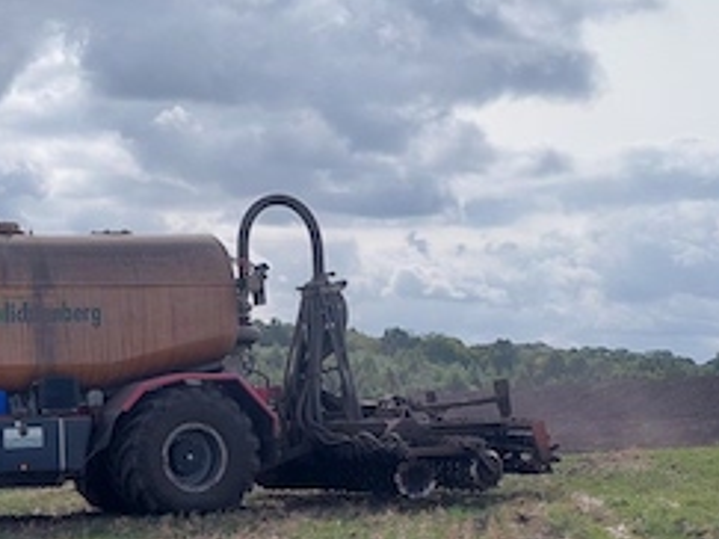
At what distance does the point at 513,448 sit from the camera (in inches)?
878

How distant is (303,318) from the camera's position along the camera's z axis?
70.7ft

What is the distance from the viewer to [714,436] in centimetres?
4250

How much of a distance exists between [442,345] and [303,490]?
35154 millimetres

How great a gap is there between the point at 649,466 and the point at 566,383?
1058 inches

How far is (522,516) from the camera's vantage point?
19535mm

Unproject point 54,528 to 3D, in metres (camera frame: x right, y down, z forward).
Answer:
(-3.17, 2.71, 19.07)

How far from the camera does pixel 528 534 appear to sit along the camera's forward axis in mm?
17639

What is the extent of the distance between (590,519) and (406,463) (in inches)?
117

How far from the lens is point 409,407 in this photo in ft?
72.9

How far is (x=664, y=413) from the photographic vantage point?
46169 mm

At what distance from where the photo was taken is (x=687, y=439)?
41949 millimetres

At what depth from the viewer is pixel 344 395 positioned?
70.8ft

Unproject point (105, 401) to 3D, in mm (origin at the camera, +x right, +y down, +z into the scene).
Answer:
(-2774, 1439, 20075)

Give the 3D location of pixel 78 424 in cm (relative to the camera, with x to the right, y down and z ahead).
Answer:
(-300, 167, 1963)
